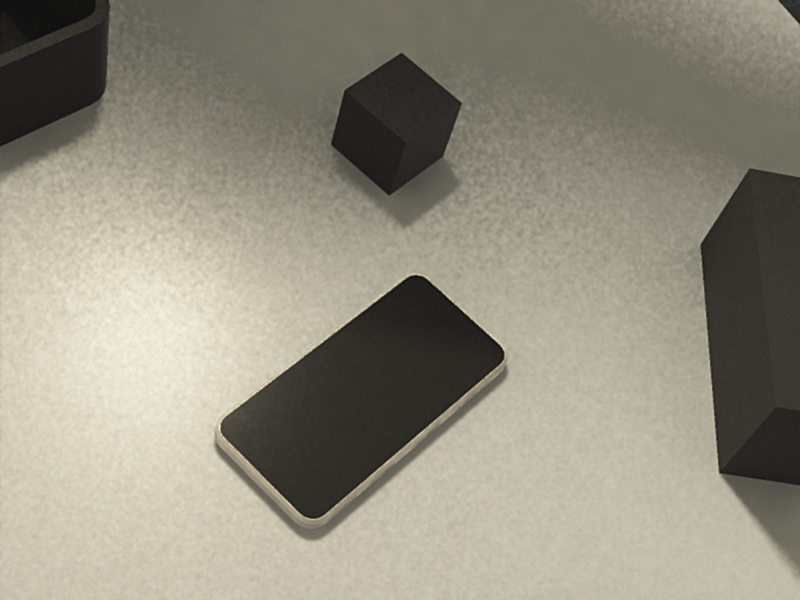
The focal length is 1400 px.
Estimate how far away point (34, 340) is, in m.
0.673
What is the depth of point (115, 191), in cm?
73.1
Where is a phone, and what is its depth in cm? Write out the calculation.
Location: (360, 400)
Edges: (316, 343), (408, 451)
Apparent span = √((408 - 316)² + (451 - 343)²) = 142 px
True span ≈ 7.2 cm
Distance = focal length · true span / apparent span = 1400 · 7.2 / 142 = 71.0 cm
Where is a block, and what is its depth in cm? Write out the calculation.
Location: (395, 123)
Edges: (356, 165), (432, 78)
Apparent span = √((432 - 356)² + (165 - 78)²) = 116 px
True span ≈ 6.3 cm
Distance = focal length · true span / apparent span = 1400 · 6.3 / 116 = 76.0 cm
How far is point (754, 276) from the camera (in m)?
0.706
